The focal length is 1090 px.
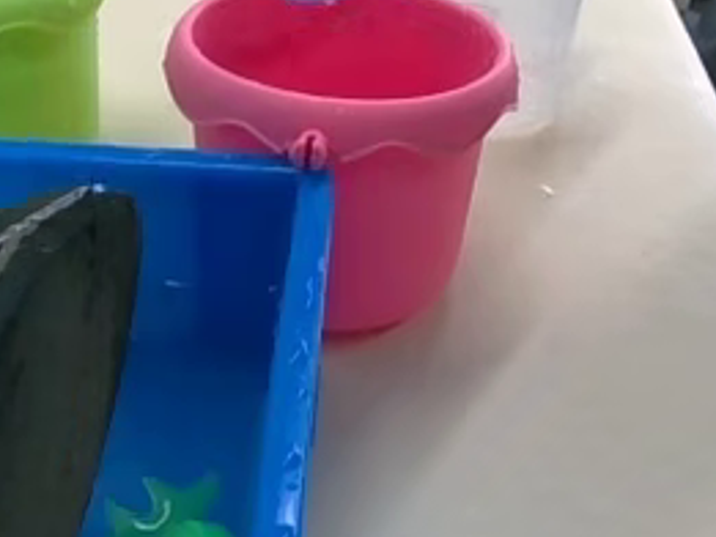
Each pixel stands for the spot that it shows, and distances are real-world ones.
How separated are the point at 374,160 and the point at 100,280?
220 mm

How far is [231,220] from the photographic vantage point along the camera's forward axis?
30.8 centimetres

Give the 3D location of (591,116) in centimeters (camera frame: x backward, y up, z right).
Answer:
(-49.1, 7.0, 10.8)

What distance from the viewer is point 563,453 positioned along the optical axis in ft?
1.08

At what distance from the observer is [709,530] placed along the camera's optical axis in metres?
0.31

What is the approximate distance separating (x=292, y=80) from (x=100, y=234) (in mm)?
312

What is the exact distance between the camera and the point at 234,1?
36.9 centimetres

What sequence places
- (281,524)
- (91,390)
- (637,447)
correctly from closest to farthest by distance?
1. (91,390)
2. (281,524)
3. (637,447)

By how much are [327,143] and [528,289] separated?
121 mm

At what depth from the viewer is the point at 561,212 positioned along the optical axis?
42.8 centimetres

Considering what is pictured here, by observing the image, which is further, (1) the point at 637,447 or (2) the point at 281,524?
(1) the point at 637,447

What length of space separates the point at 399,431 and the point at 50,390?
0.847 feet

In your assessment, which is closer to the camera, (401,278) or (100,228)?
(100,228)

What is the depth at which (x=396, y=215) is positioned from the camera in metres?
0.32

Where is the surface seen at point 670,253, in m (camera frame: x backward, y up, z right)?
(-0.410, 0.006, 0.120)

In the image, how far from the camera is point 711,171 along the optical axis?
456 millimetres

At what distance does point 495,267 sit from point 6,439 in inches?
13.12

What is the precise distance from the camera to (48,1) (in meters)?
0.35

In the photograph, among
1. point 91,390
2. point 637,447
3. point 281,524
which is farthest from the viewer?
point 637,447

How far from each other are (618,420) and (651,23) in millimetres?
305

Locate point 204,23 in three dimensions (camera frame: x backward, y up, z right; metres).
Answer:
(-0.353, 0.080, -0.050)

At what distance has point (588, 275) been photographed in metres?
0.40
